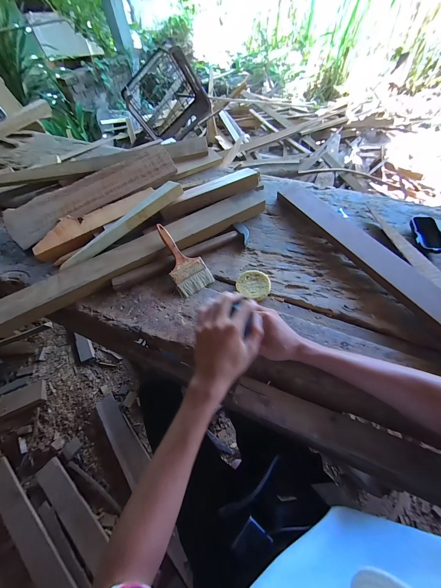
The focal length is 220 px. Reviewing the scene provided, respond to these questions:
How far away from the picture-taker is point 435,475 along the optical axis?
12.72 inches

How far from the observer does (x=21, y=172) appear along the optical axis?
0.724m

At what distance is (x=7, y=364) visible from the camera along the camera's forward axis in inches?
45.78

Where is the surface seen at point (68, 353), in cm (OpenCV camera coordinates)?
(-80.9, 31.7, 118.7)

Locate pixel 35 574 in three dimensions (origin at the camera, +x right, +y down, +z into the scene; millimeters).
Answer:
(-648, 982, 780)

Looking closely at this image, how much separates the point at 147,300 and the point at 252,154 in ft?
4.608

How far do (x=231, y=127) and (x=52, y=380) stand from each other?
1.927m

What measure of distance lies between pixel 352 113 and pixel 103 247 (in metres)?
1.998

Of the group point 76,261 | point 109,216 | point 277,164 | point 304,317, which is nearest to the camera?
point 304,317

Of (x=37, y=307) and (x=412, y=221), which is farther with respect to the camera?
(x=412, y=221)

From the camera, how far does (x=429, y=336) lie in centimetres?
41.4

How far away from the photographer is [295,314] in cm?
48.1

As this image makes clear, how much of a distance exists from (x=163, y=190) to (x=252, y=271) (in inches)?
12.98

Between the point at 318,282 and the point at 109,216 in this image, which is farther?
the point at 109,216

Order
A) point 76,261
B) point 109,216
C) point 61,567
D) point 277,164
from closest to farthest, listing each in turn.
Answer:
1. point 76,261
2. point 109,216
3. point 61,567
4. point 277,164

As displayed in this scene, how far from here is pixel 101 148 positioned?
3.019ft

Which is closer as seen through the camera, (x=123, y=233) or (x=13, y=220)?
(x=123, y=233)

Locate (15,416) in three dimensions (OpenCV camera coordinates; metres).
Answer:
(-0.950, 0.566, 1.034)

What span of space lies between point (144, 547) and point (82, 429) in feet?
3.206

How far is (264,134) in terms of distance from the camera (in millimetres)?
1675

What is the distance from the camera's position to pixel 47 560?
79.5 centimetres

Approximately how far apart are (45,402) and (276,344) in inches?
48.39

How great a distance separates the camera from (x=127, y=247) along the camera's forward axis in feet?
1.824
